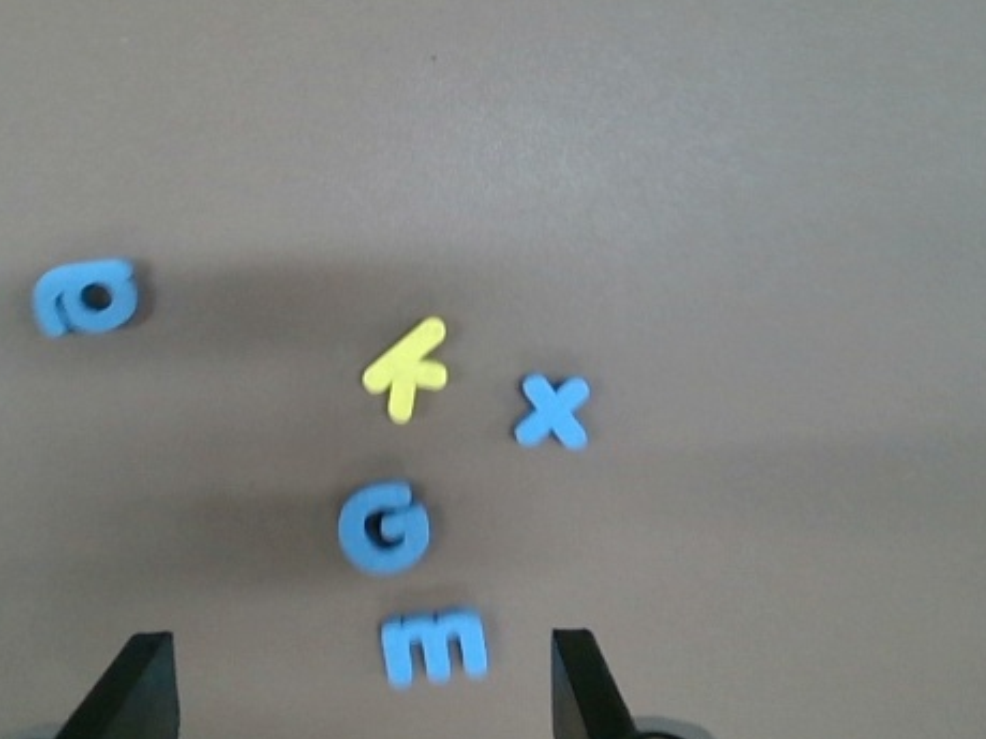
From the tips of the fingers, how far is it to the yellow letter?
[A] 49 cm
[B] 7 cm
[C] 25 cm
[D] 13 cm
D
